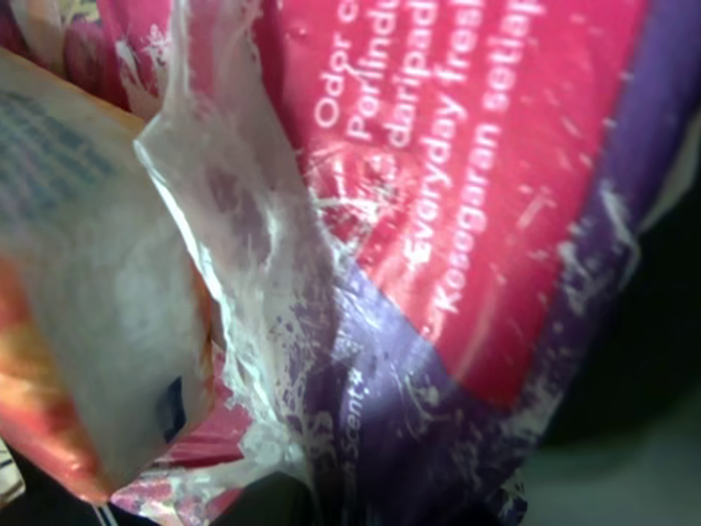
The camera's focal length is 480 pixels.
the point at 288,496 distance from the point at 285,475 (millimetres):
5
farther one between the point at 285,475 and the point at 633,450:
point at 633,450
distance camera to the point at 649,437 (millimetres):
101
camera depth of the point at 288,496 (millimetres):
60
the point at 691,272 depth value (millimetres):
90
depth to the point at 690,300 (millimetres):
91
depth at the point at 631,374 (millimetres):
100
